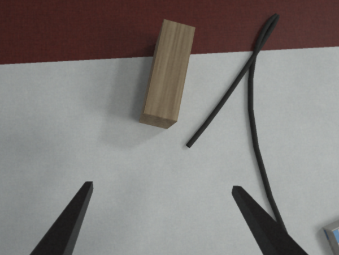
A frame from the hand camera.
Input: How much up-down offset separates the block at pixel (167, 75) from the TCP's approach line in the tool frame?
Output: Offset is 0.04 metres up.
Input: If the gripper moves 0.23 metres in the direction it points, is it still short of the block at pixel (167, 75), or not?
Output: nope
